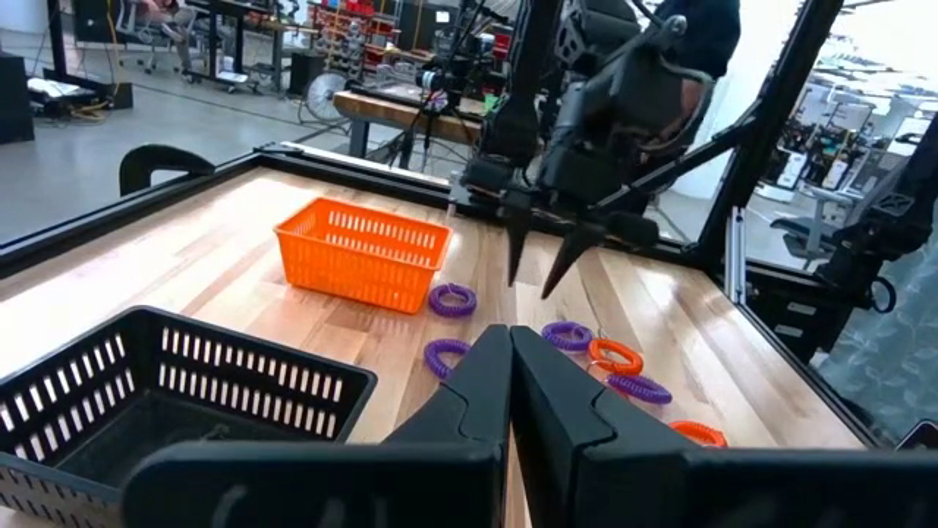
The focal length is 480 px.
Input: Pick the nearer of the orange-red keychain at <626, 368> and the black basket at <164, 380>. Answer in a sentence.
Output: From the camera's viewpoint, the closer of the orange-red keychain at <626, 368> and the black basket at <164, 380> is the black basket.
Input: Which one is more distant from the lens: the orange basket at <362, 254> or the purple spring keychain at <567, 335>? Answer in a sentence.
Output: Depth comparison of the orange basket at <362, 254> and the purple spring keychain at <567, 335>: the farther is the purple spring keychain.
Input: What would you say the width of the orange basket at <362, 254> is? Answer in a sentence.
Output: The estimated width of the orange basket at <362, 254> is 14.3 cm.
